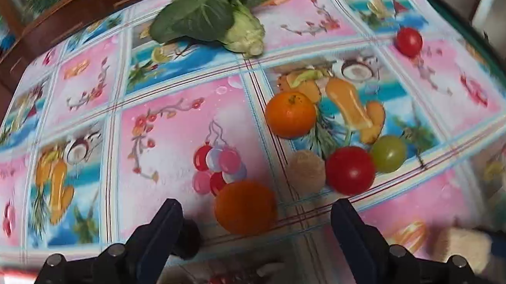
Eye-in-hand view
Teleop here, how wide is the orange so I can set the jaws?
3.4 cm
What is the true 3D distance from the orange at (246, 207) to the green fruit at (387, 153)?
9.4 cm
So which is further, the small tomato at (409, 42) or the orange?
the small tomato
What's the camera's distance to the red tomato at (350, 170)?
12.7 cm
